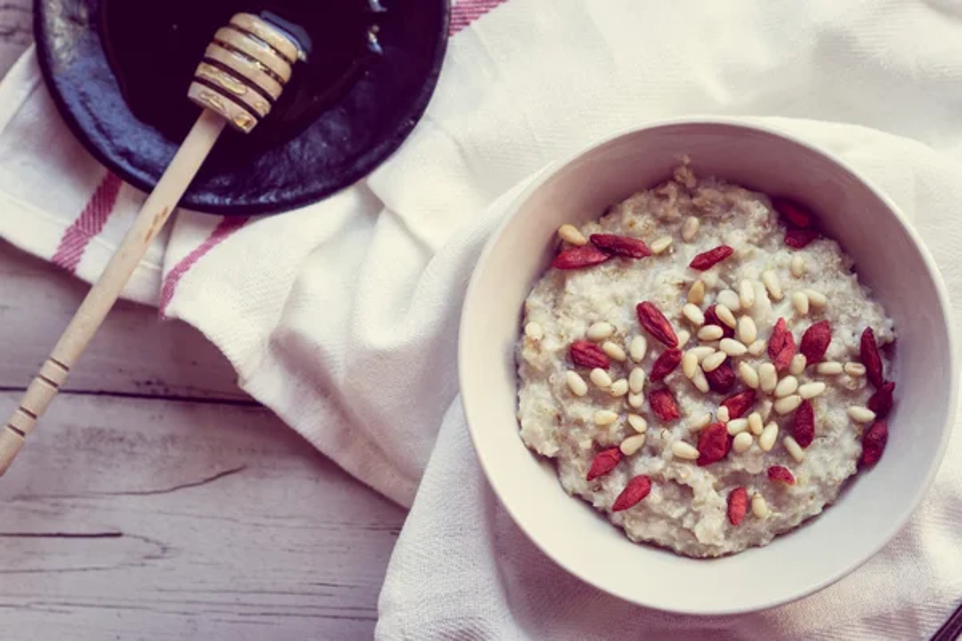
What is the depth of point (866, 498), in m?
0.54
